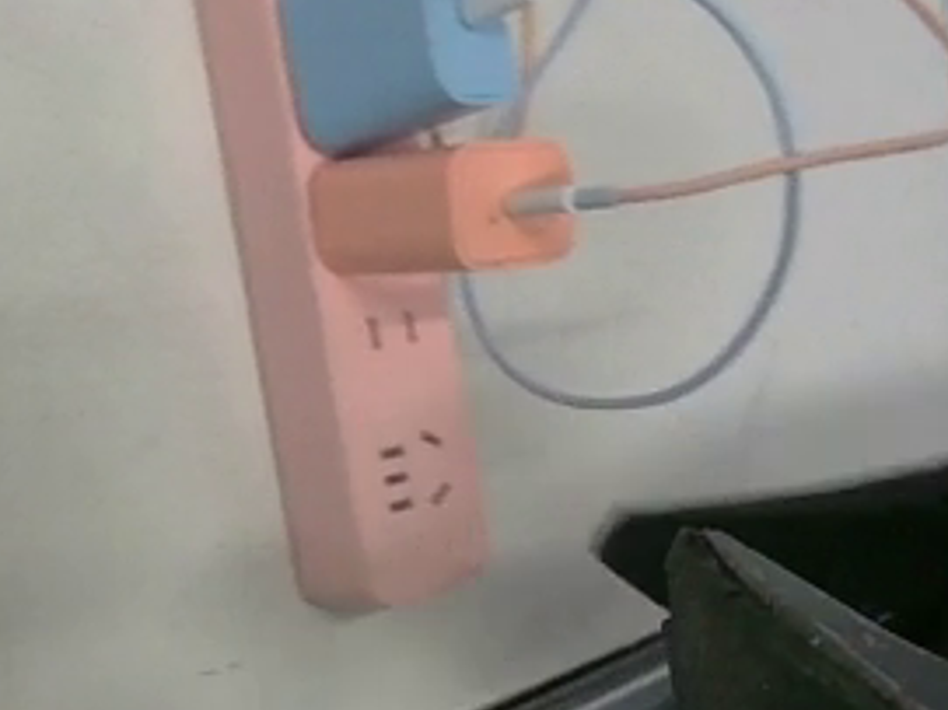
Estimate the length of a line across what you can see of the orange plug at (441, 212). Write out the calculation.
True span ≈ 2.6 cm
Endpoints: (438, 147), (445, 269)
Span in the image = √((445 − 438)² + (269 − 147)²) = 122 px
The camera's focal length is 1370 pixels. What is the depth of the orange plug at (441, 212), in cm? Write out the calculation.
Depth = focal length × true span ÷ span in the image = 1370 × 2.6 ÷ 122 = 29.2 cm
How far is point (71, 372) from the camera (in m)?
0.299
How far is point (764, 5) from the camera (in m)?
0.530
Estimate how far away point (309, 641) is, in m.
0.339
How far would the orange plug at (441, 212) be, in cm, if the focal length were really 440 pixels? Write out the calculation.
Depth = focal length × true span ÷ span in the image = 440 × 2.6 ÷ 122 = 9.4 cm
